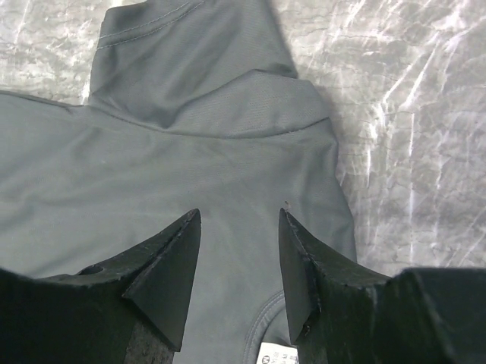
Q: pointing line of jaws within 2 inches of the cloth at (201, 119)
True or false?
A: True.
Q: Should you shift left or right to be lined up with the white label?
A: right
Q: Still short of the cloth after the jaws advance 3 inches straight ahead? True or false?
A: True.
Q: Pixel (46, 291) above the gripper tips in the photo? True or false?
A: False.
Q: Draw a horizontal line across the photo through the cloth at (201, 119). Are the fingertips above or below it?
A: Below.
